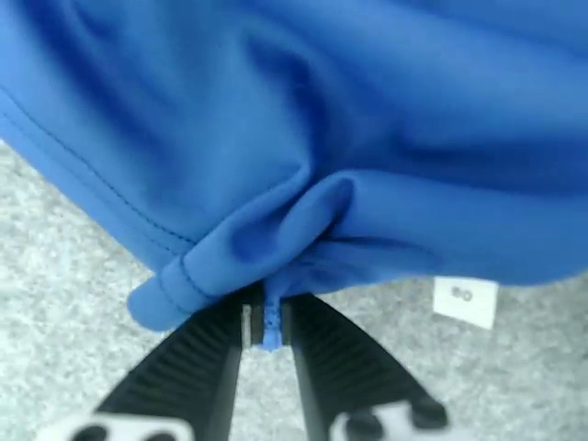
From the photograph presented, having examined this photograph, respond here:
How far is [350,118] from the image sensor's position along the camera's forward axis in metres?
0.104

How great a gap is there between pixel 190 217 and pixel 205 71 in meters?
0.037

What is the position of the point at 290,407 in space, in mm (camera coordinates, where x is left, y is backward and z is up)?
(1, -140, -63)

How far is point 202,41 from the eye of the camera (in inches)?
3.84

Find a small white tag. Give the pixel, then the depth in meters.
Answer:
(464,299), 0.123 meters

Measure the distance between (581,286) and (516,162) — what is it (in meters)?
0.046

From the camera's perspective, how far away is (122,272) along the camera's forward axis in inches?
4.88

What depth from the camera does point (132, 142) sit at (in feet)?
0.347

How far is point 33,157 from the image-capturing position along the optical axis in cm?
10.8

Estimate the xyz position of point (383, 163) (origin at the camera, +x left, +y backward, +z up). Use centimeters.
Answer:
(-2.4, -10.8, 1.5)

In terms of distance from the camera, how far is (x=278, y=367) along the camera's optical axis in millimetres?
134

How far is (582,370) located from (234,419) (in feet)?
0.374

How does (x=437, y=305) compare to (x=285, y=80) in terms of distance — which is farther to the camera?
(x=437, y=305)

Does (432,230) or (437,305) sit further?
(437,305)

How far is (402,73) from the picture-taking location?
0.098m

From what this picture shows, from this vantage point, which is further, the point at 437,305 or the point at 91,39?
the point at 437,305

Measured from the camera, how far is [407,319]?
0.126 metres

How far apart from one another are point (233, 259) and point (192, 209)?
0.018 m
